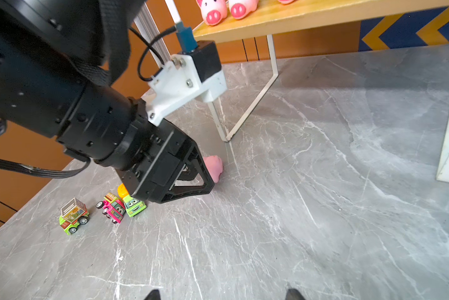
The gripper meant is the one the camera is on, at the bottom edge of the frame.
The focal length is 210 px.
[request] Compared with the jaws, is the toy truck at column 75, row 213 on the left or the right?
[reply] left
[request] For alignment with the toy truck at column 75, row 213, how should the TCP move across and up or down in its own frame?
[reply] left by 253 mm, down by 128 mm
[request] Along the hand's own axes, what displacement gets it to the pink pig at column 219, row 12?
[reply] left by 1 mm, up by 138 mm, forward by 238 mm
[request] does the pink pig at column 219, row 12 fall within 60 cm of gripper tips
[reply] yep
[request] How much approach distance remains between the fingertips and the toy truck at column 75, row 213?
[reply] 244 mm
